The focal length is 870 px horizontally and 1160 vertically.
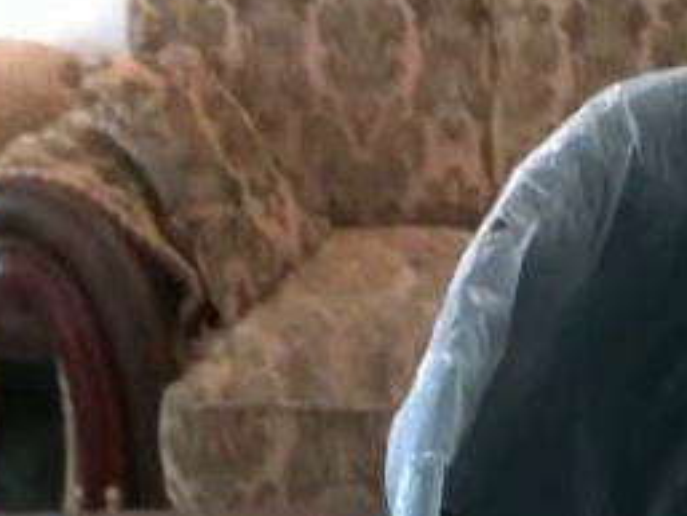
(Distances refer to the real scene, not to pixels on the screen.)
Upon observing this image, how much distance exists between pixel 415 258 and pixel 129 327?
1.805ft

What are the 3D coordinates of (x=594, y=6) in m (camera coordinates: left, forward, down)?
(-0.509, 1.752, -0.385)

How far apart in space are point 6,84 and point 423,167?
33.73 inches

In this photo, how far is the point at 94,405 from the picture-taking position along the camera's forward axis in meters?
1.323

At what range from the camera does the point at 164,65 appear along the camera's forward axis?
58.82 inches

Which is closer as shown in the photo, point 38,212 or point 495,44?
point 38,212

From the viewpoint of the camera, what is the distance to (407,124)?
5.842 feet

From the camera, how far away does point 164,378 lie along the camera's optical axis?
1.340 m

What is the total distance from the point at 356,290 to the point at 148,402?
14.55 inches

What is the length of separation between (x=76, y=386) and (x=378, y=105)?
2.503 ft

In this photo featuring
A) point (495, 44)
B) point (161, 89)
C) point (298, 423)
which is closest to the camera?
point (298, 423)

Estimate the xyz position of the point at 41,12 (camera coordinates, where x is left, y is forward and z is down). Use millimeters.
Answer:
(744, 2138, -455)

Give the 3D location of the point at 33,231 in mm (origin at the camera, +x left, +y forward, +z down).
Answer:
(459, 1288, -31)

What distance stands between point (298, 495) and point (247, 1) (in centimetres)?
84.3

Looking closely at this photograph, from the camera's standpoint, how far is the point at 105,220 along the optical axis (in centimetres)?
130.6

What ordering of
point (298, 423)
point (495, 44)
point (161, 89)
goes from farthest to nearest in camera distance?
point (495, 44), point (161, 89), point (298, 423)

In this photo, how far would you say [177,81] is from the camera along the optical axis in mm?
1482

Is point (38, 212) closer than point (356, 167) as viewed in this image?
Yes

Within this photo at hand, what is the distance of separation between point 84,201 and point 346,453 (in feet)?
1.569

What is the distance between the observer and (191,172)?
142.0 cm

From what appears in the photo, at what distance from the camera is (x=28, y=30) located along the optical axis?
84.64 inches

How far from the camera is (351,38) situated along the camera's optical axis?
5.830 ft
